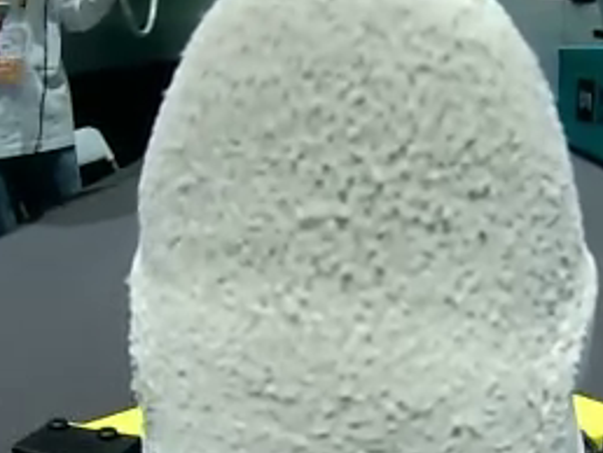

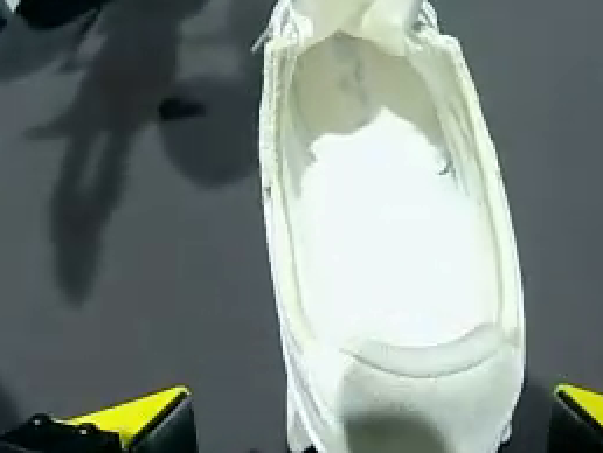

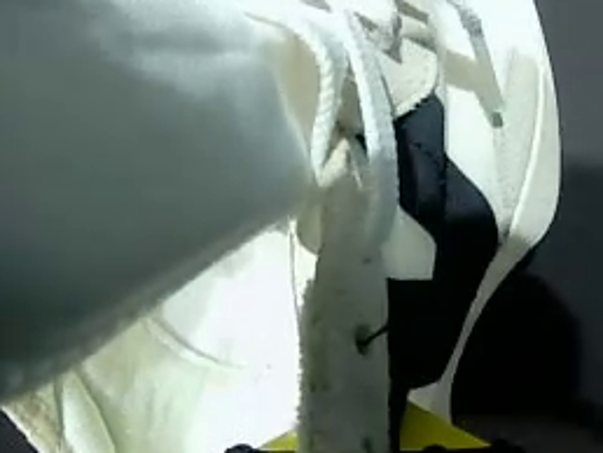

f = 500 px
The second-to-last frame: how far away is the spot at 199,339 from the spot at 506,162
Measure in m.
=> ~0.185 m
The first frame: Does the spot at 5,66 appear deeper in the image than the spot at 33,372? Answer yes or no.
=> Yes
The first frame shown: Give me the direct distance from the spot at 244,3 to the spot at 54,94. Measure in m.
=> ~1.164 m
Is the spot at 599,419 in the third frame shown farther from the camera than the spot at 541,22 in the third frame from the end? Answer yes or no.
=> No
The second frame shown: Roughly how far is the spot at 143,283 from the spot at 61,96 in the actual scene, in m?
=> ~0.193 m
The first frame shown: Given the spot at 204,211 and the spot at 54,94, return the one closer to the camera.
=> The spot at 204,211
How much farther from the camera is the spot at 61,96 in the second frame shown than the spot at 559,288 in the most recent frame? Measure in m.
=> 0.160 m
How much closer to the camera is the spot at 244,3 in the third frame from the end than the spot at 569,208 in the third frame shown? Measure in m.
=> 0.134 m
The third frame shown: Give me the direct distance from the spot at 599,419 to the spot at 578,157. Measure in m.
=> ~0.117 m
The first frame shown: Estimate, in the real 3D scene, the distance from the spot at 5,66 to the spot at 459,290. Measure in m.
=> ~1.131 m
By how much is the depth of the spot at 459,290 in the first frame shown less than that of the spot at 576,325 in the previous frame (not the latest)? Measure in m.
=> 0.149 m
